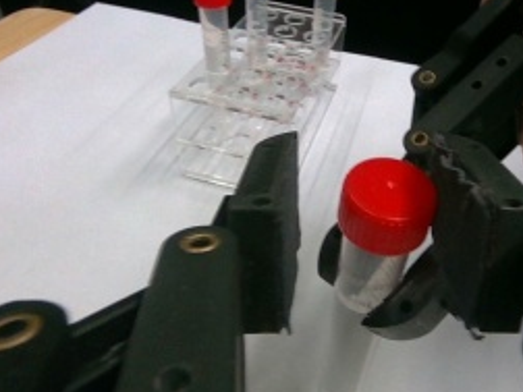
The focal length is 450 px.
The true width of the red cap located at column 389, row 191 is 0.020 metres.
As far as I can tell, the red cap located at column 389, row 191 is 0.097 metres from the camera.
